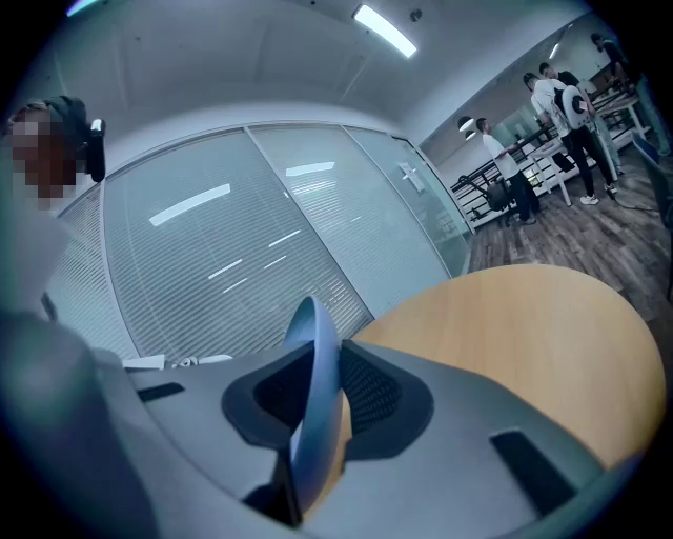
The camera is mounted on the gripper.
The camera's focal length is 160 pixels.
Operator: Under 40 inches from the camera, pixel (461, 304)? Answer in JSON.
Robot: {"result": true}
Operator: Give the depth of pixel (374, 262) relative to the camera. Report lengths in inches. Answer in JSON.
Robot: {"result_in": 42.0}
Operator: Pixel (207, 310) and pixel (281, 124): which is further from the camera? Answer in JSON.
Robot: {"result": "pixel (281, 124)"}
Operator: How much extra depth does pixel (475, 187) have over pixel (213, 146)? Report lengths in inches. Answer in JSON.
Robot: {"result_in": 49.2}
Operator: Is pixel (478, 284) less than 8.5 inches away from where the picture was taken? Answer in JSON.
Robot: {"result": false}
